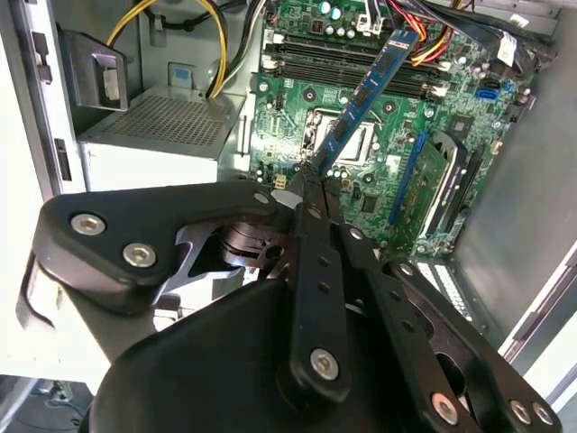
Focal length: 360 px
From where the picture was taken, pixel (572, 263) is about 23.3cm away.
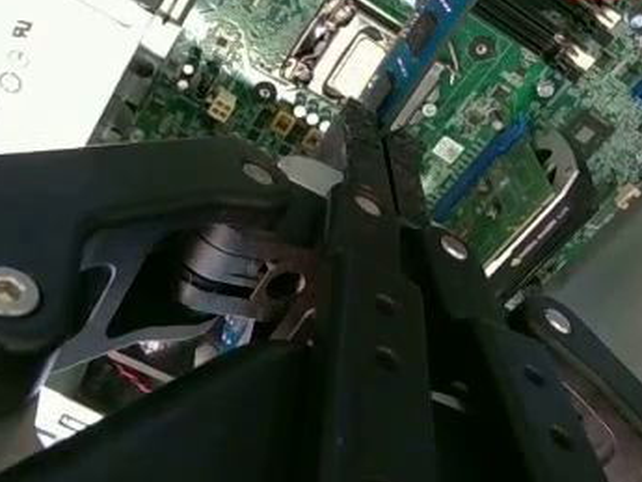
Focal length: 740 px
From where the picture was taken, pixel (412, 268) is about 11.9cm away.
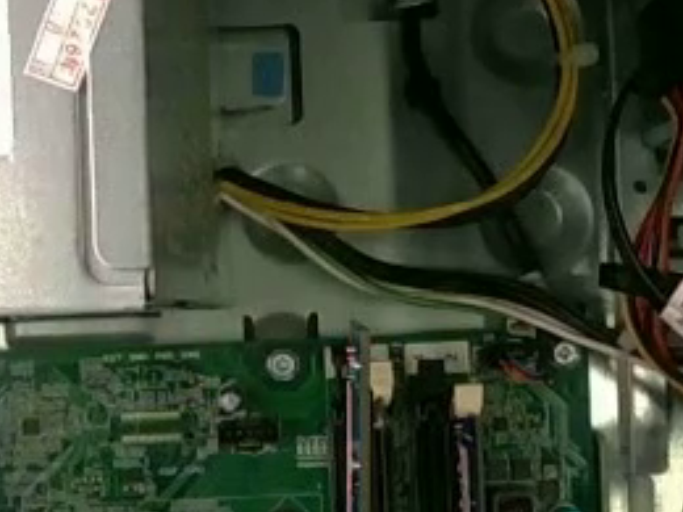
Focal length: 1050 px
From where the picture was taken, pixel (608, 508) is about 27.3cm away.
